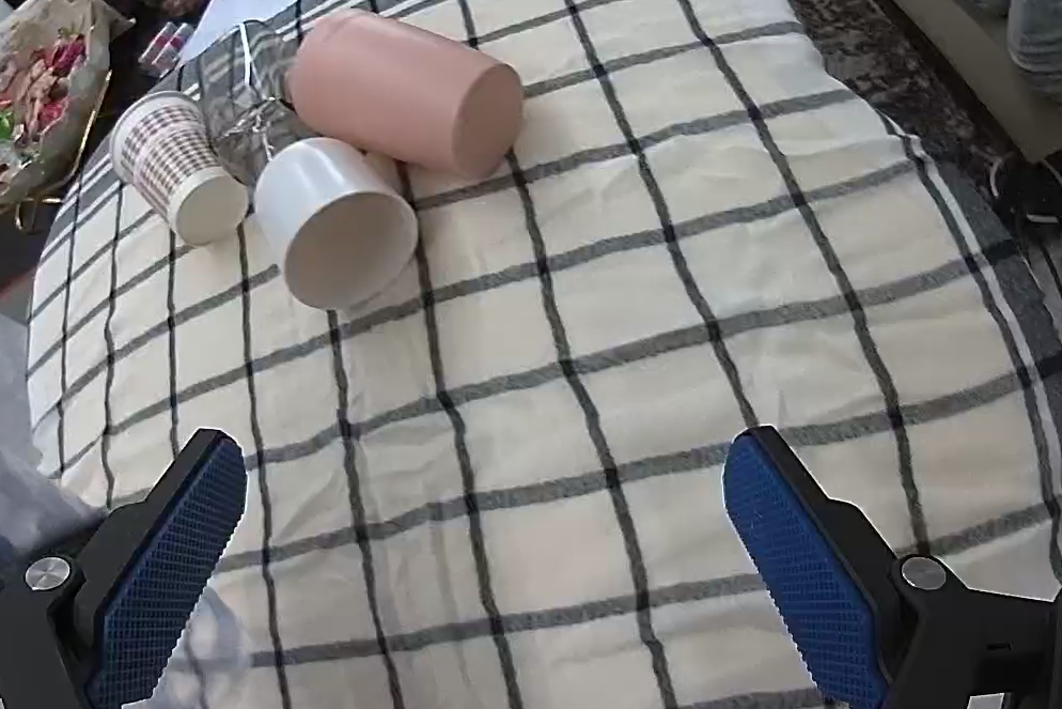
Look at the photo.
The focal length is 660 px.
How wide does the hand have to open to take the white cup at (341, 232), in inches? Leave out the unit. 3.2
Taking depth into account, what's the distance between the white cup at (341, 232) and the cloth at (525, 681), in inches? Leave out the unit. 8.0
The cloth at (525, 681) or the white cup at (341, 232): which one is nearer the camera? cloth
